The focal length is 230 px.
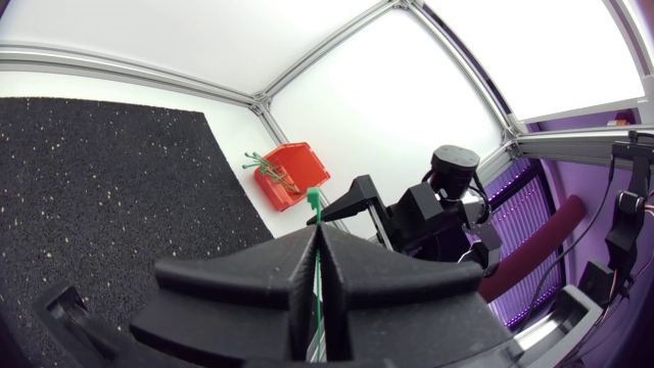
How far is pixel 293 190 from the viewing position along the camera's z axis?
74.6 centimetres

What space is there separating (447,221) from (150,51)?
0.670 meters

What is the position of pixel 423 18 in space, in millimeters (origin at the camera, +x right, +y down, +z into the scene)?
(405, -564, 687)

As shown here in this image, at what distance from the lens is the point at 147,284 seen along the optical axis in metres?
0.210

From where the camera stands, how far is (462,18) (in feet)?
1.686

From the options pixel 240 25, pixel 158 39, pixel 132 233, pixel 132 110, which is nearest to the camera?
pixel 132 233

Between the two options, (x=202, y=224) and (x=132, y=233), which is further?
(x=202, y=224)

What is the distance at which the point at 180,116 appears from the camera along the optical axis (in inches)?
18.32

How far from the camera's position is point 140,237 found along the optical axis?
0.243m

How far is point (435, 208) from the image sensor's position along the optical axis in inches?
8.49

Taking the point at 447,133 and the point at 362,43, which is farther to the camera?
the point at 362,43

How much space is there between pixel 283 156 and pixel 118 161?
0.484 metres

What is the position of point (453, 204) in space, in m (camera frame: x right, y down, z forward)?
(0.182, 0.051, 0.271)

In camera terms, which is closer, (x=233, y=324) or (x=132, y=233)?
(x=233, y=324)

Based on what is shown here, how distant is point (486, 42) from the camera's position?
1.599 ft

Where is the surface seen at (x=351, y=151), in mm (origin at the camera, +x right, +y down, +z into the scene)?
(123, -54, 841)

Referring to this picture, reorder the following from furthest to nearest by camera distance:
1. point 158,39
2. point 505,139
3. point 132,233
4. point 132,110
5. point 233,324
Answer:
1. point 505,139
2. point 158,39
3. point 132,110
4. point 132,233
5. point 233,324

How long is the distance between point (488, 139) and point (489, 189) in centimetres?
203.4

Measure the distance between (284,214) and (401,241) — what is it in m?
0.440

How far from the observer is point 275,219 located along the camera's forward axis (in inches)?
23.18

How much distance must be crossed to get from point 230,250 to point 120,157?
0.833ft

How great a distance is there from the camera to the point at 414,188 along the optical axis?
0.755 feet

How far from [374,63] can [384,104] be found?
0.533 ft
